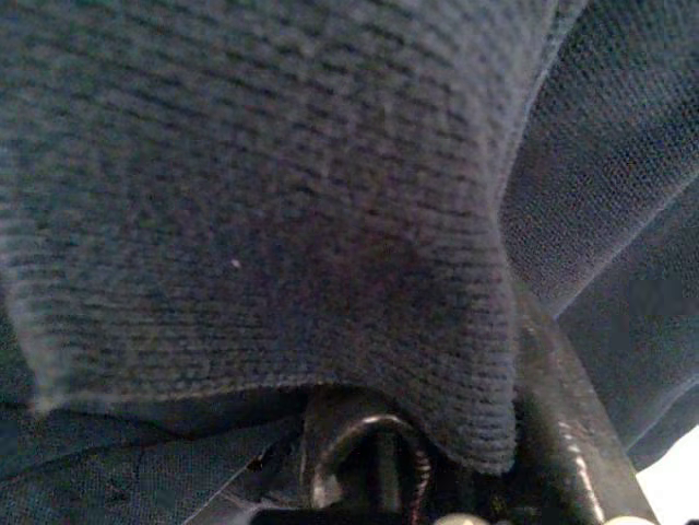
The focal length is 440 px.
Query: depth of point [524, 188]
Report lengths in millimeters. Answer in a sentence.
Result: From the lens, point [524, 188] is about 81mm away.
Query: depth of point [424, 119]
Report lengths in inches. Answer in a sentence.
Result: Point [424, 119] appears at a camera distance of 2.2in.
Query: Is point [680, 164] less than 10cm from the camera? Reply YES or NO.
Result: YES
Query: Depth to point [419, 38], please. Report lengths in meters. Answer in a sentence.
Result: Point [419, 38] sits 0.048m from the camera.
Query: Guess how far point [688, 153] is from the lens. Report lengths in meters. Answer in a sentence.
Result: Looking through the camera, point [688, 153] is about 0.074m away.
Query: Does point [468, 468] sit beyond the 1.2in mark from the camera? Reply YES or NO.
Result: YES
